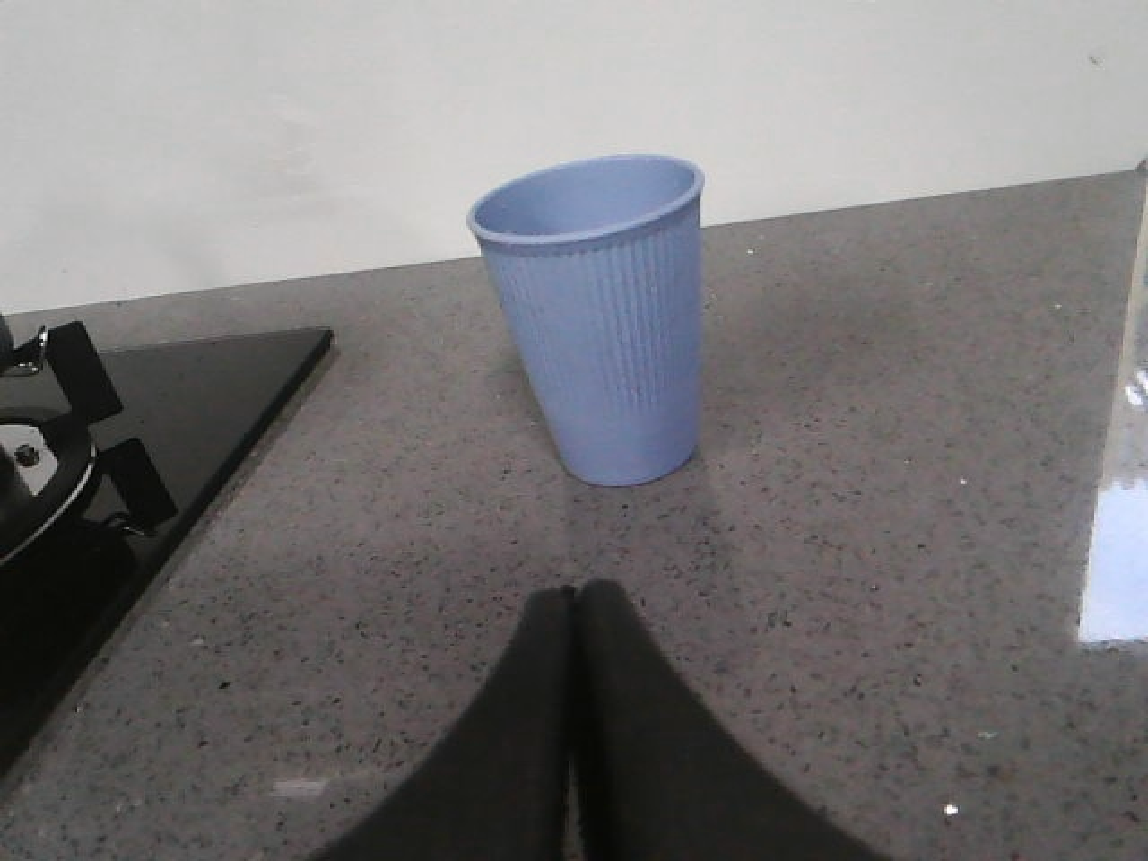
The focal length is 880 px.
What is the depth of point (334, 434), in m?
0.41
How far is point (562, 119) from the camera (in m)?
0.52
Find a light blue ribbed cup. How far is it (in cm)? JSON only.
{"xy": [592, 243], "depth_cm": 26.6}
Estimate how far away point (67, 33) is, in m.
0.54
